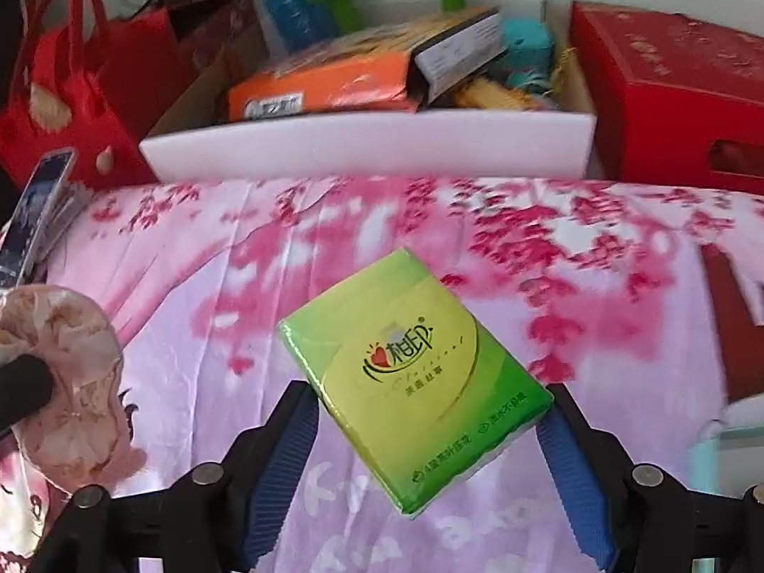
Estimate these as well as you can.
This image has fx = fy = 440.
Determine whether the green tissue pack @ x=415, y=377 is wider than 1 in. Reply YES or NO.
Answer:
YES
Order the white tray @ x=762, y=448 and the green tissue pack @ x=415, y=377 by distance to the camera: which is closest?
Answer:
the green tissue pack
